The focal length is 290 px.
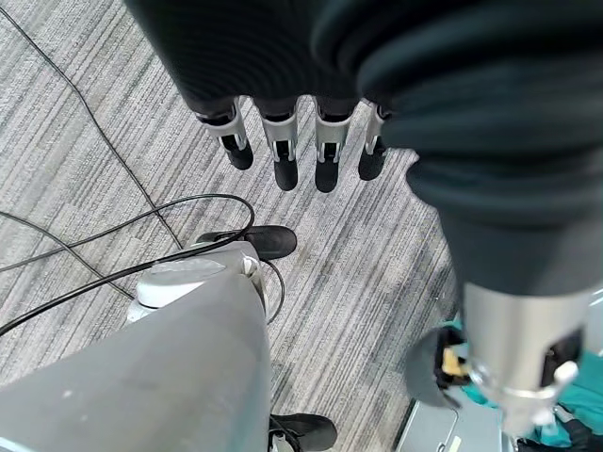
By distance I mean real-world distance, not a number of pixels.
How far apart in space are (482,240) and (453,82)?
0.120 feet

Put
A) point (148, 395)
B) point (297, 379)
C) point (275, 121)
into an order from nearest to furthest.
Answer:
point (148, 395) → point (275, 121) → point (297, 379)

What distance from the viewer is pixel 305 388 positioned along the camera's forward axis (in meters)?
0.548

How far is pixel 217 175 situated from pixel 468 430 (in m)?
0.581

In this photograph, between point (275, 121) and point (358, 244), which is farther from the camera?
point (358, 244)

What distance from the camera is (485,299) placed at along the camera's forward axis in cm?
8.3

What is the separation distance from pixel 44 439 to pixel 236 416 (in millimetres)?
66

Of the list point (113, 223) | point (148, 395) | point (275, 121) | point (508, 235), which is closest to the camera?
point (508, 235)

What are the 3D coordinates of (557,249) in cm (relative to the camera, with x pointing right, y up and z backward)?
(5.5, -0.1, -6.5)

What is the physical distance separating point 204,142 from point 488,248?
0.517 m

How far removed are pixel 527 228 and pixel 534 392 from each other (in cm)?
7.6

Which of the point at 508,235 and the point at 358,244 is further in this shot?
the point at 358,244

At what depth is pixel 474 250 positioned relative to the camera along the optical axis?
0.073 meters

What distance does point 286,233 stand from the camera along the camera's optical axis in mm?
527

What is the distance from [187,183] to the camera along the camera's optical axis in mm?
497

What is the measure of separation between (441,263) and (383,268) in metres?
0.135

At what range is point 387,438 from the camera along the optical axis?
585 millimetres

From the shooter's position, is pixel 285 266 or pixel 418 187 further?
pixel 285 266

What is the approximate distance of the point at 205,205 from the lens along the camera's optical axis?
50.5 cm

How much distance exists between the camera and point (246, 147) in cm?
15.7

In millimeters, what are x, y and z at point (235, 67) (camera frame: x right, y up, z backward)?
(-18, 44, -73)

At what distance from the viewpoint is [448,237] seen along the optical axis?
0.080 meters

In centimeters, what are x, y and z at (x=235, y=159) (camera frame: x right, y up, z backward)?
(-4.0, 4.5, -15.8)
